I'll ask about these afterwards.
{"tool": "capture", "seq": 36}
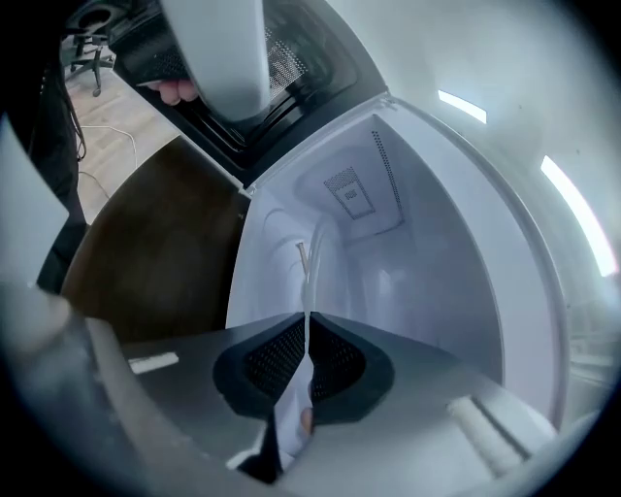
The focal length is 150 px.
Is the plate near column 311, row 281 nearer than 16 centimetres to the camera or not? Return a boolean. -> false
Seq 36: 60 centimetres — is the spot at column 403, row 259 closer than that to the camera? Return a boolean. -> true
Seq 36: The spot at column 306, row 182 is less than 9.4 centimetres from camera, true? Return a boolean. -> false
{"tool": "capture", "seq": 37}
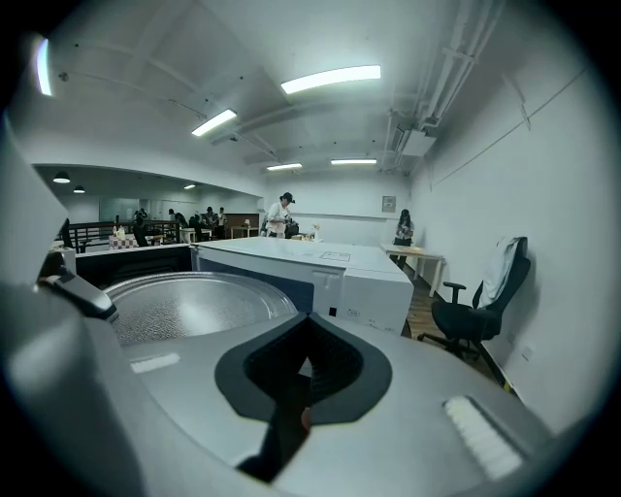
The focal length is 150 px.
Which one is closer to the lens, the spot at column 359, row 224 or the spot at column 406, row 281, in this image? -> The spot at column 406, row 281 is the nearer one.
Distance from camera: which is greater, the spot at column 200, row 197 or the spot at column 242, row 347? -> The farther one is the spot at column 200, row 197.
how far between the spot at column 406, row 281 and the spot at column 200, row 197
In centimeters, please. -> I'd say 666.8 centimetres.
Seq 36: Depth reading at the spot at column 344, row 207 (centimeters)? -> Somewhere near 29.0 centimetres.
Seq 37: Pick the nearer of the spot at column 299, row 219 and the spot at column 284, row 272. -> The closer one is the spot at column 284, row 272.
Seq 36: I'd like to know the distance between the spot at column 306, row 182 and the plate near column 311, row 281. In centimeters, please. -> The distance is about 16.1 centimetres.
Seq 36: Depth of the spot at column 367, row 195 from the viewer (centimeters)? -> Looks like 25.7 centimetres.
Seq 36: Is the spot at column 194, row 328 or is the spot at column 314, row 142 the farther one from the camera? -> The spot at column 314, row 142 is the farther one.
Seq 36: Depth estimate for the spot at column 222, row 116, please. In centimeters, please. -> Looks like 14.4 centimetres.
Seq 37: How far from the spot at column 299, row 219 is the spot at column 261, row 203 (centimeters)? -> About 182.5 centimetres apart.
